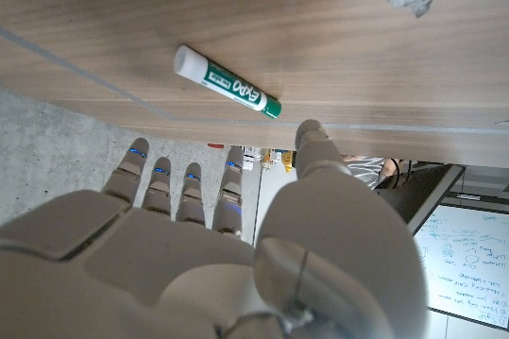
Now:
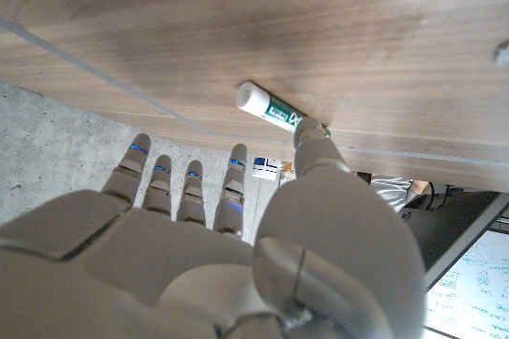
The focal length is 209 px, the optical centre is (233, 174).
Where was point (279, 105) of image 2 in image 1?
[219, 71]
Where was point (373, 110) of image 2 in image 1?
[310, 73]
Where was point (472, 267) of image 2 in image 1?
[438, 241]
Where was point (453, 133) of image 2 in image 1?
[388, 96]
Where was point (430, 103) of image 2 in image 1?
[355, 60]
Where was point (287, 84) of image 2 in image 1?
[224, 47]
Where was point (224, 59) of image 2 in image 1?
[149, 17]
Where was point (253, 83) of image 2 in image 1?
[188, 47]
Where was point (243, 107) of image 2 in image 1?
[179, 72]
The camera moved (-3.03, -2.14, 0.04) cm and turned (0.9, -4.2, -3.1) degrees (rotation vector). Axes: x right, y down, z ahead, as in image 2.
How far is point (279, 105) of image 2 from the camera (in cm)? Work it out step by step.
In image 1: (219, 71)
Lens distortion: small, but non-square pixels can throw off triangulation
Depth by eye ≈ 16.2 cm
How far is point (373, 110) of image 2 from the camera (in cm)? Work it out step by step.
In image 1: (310, 73)
Lens distortion: small, but non-square pixels can throw off triangulation
Depth by eye ≈ 15.6 cm
